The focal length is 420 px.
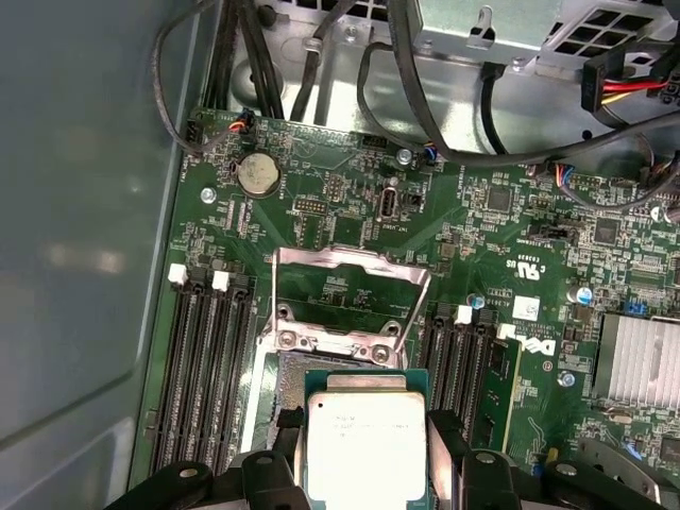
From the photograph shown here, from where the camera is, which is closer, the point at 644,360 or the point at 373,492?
the point at 373,492

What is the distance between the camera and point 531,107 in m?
0.229

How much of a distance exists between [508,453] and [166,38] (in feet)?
0.829

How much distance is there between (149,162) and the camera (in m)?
0.182

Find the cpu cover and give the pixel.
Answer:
(357, 256)

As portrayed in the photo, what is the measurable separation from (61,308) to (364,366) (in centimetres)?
13.1

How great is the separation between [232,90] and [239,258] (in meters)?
0.094

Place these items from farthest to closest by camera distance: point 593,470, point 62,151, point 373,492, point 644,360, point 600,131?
point 600,131, point 644,360, point 373,492, point 62,151, point 593,470

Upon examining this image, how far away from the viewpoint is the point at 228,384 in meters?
0.208

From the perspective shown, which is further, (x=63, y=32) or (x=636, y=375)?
(x=636, y=375)

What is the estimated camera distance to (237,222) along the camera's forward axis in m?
0.211

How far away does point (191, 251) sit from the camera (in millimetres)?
210

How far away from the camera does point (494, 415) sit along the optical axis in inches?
7.50

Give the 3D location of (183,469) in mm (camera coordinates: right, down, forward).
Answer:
(-39, 51, 103)

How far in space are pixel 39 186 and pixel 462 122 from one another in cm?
19.5

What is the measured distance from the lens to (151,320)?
0.207 metres

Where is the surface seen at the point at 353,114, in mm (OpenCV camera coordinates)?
(7, -79, 227)

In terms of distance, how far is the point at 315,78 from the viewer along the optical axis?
0.748ft
